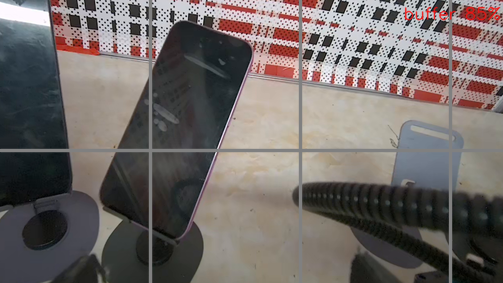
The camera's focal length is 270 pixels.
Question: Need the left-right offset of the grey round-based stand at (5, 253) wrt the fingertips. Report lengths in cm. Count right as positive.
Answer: -17.6

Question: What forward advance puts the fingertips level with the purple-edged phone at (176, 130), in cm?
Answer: 11.2

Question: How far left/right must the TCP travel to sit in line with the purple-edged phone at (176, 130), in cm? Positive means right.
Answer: -3.3

